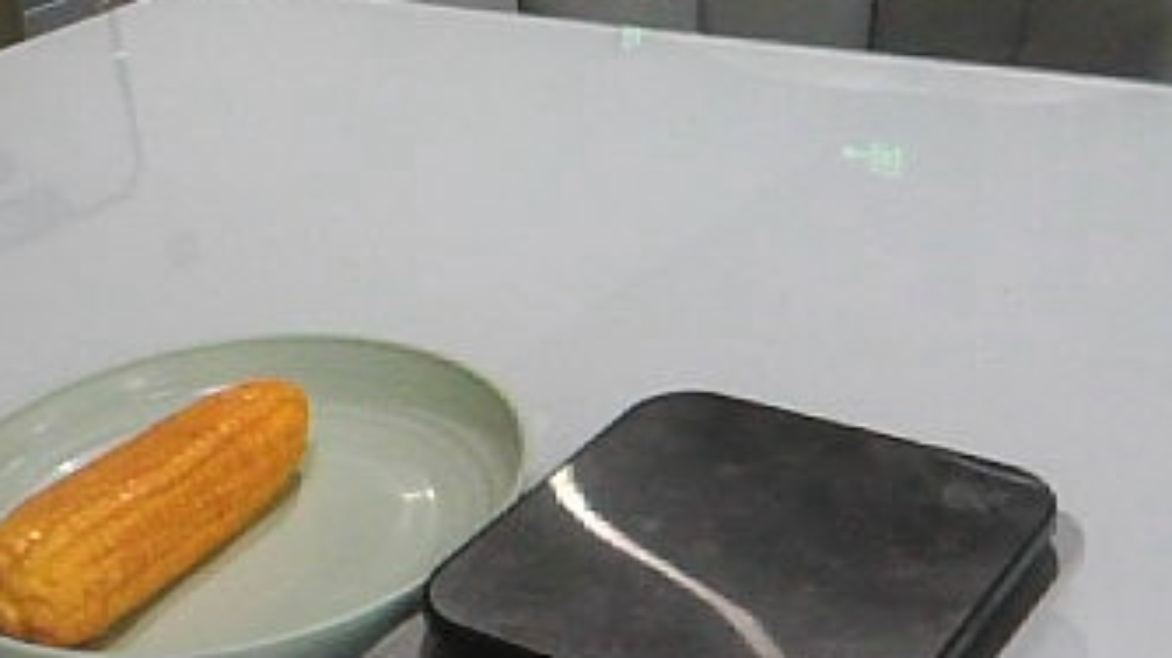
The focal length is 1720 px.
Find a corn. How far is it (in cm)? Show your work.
Location: (113, 537)
Edges: (105, 453), (187, 571)
Size in pixels = √((187 - 105)² + (571 - 453)²) = 144 px
Physical size ≈ 4.4 cm
Depth = focal length × physical size / size in pixels = 1720 × 4.4 / 144 = 52.6 cm
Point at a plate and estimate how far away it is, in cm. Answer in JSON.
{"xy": [414, 442], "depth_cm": 59.4}
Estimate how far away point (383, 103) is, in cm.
95.5
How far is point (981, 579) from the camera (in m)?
0.447
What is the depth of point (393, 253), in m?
0.770
